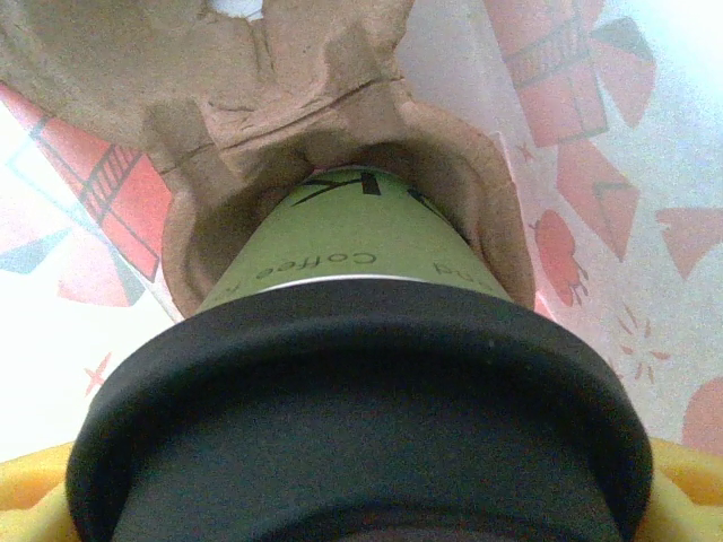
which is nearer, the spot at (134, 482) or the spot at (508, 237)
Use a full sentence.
Looking at the spot at (134, 482) and the spot at (508, 237), what sits nearer the lens is the spot at (134, 482).

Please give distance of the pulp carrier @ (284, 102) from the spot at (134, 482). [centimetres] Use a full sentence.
A string stretched from the pulp carrier @ (284, 102) to the spot at (134, 482) would measure 9 centimetres.

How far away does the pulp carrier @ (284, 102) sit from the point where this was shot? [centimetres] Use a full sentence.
In camera coordinates, the pulp carrier @ (284, 102) has a depth of 11 centimetres.

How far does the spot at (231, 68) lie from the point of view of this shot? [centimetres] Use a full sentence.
The distance from the camera to the spot at (231, 68) is 12 centimetres.

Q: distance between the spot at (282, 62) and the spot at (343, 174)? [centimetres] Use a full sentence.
Measured point to point, the spot at (282, 62) and the spot at (343, 174) are 3 centimetres apart.

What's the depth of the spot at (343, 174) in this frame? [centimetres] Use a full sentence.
The spot at (343, 174) sits 12 centimetres from the camera.

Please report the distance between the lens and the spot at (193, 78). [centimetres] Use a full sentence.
The estimated depth of the spot at (193, 78) from the camera is 12 centimetres.

